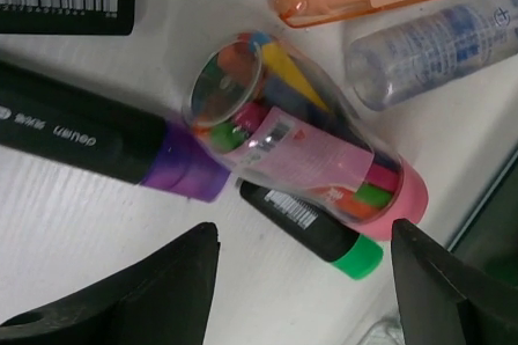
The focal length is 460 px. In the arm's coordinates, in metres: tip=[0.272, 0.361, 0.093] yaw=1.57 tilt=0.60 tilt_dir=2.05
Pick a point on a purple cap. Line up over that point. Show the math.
Purple cap: pixel (183, 170)
Spot straight below the gripper: (269, 189)
Gap right in the image: about -0.024 m
Gap up in the image: about 0.005 m
Image right, in the arm's axes = (cos(yaw), sin(yaw)) = (cos(1.57), sin(1.57)) = (0.001, 1.000)
Image up, in the arm's axes = (-sin(yaw), cos(yaw)) = (-1.000, 0.001)
Move = gap right * image right + gap up * image up = -0.024 * (0.001, 1.000) + 0.005 * (-1.000, 0.001) = (-0.005, -0.024) m
Target = tip + move = (0.272, 0.361) + (-0.005, -0.024) = (0.267, 0.337) m
Distance to move = sqrt((-0.005)^2 + (-0.024)^2) = 0.025 m
Lined up before moving (within 0.02 m)? 0.025 >= 0.02, so no
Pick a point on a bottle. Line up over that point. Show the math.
Bottle: pixel (404, 60)
Spot straight below the gripper: (269, 189)
Gap right in the image: about 0.066 m
Gap up in the image: about 0.032 m
Image right, in the arm's axes = (cos(yaw), sin(yaw)) = (cos(1.57), sin(1.57)) = (0.001, 1.000)
Image up, in the arm's axes = (-sin(yaw), cos(yaw)) = (-1.000, 0.001)
Move = gap right * image right + gap up * image up = 0.066 * (0.001, 1.000) + 0.032 * (-1.000, 0.001) = (-0.032, 0.066) m
Target = tip + move = (0.272, 0.361) + (-0.032, 0.066) = (0.240, 0.427) m
Distance to move = sqrt((-0.032)^2 + 0.066^2) = 0.073 m
Lined up before moving (within 0.02 m)? 0.073 >= 0.02, so no
